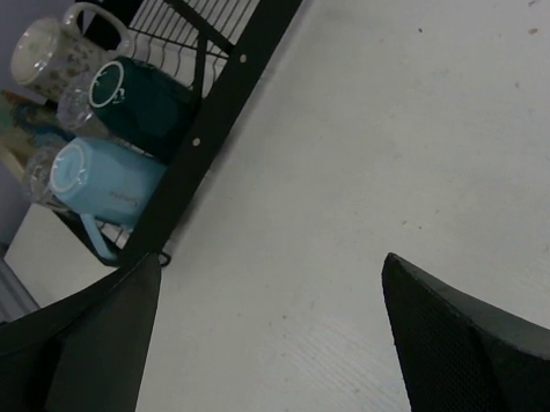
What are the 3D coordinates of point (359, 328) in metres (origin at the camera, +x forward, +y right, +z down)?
(0.365, 0.067, 0.098)

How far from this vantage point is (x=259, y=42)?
0.45 m

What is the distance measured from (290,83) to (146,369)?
0.33 meters

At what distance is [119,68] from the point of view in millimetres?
403

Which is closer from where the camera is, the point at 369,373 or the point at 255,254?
the point at 369,373

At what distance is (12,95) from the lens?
1.674 ft

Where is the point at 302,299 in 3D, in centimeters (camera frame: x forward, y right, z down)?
(40.0, 2.4, 8.1)

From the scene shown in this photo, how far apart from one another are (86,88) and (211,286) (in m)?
0.25

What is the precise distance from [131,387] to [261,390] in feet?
0.99

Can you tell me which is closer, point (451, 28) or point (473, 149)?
point (473, 149)

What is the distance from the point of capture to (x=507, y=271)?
318 millimetres

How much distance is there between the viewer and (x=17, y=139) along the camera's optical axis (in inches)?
19.86

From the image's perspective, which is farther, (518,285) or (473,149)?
(473,149)

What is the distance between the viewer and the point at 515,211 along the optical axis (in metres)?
0.33

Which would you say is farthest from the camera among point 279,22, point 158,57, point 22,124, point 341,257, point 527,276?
point 158,57

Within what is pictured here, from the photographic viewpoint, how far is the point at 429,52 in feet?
1.30

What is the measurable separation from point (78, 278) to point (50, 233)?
10.7 cm

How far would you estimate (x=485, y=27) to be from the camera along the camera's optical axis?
373 mm

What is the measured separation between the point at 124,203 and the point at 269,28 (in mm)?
223

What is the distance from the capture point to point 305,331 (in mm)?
390

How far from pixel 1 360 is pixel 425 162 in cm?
35.2

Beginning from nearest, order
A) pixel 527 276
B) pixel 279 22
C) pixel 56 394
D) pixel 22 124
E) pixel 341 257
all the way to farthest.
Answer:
pixel 56 394
pixel 527 276
pixel 341 257
pixel 279 22
pixel 22 124

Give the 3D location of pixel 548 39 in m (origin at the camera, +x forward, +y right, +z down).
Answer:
(0.344, 0.209, -0.127)
